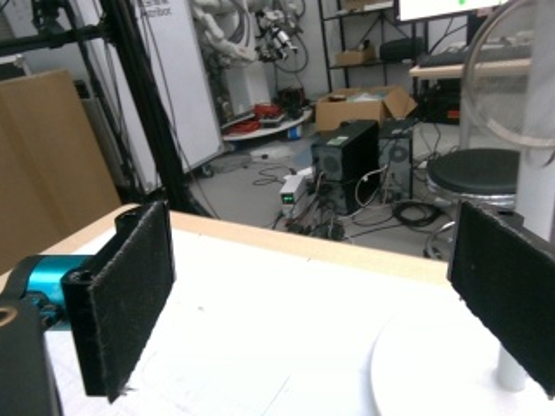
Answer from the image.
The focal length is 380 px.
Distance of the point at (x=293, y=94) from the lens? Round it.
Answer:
2.85 m
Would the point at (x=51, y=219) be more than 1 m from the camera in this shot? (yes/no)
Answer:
Yes
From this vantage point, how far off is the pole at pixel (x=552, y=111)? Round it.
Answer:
0.19 m
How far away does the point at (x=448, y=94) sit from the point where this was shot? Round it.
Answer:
2.30 m
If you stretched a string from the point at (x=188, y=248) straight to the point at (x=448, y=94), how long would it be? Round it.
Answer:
2.22 m
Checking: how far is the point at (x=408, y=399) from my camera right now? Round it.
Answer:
0.28 m
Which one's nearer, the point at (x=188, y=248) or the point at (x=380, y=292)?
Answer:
The point at (x=380, y=292)
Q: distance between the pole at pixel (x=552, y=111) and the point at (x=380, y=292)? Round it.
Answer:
0.26 m
